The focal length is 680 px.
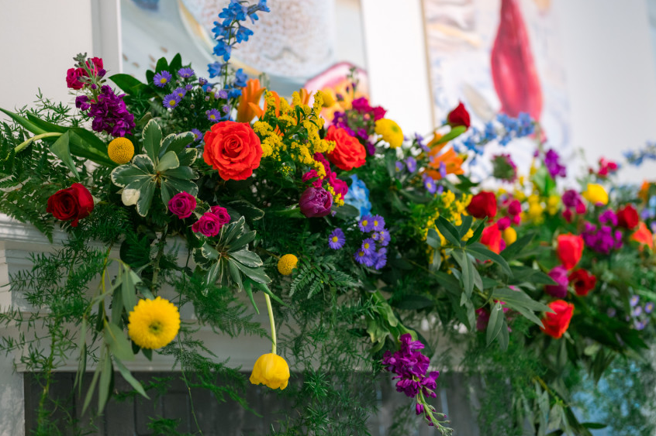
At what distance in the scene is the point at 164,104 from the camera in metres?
1.05

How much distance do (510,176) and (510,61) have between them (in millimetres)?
801

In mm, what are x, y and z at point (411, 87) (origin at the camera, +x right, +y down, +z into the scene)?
(244, -381, 1986)

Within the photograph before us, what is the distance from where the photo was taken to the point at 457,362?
1552 mm

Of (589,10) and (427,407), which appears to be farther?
(589,10)

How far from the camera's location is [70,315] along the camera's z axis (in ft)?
2.82

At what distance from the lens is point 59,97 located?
1.17m

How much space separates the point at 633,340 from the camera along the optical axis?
161cm

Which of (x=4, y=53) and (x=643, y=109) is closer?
(x=4, y=53)

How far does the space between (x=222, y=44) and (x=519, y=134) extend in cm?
88

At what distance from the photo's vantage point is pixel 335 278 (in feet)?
3.43

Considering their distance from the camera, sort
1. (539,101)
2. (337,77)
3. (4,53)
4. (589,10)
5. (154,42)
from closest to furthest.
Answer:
(4,53), (154,42), (337,77), (539,101), (589,10)

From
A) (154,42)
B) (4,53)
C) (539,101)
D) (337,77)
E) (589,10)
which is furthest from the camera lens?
(589,10)

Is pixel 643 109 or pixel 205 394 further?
pixel 643 109

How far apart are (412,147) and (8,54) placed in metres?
0.78

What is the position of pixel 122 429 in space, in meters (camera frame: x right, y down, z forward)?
(-0.35, 0.36, 1.13)

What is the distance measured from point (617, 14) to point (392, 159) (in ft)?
7.21

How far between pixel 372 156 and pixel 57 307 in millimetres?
669

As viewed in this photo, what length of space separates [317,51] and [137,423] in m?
0.99

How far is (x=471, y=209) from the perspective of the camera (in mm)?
1403

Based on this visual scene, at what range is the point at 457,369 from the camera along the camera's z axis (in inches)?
62.5

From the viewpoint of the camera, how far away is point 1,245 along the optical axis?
2.93 feet

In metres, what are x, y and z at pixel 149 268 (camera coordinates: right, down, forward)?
(-0.25, 0.07, 0.95)
